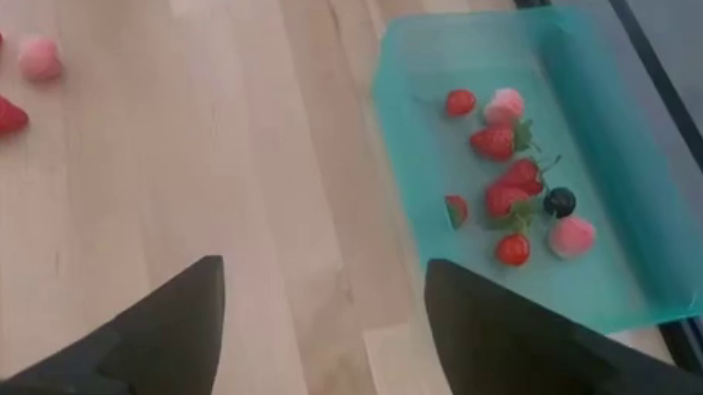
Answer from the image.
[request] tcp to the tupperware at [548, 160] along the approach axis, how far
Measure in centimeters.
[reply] 32.5
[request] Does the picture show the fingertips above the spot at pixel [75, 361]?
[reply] yes
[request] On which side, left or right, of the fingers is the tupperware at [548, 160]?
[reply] right
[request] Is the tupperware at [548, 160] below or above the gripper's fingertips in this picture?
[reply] above
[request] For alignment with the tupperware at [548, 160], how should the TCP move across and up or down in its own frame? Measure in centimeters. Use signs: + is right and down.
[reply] (21.9, 6.0)
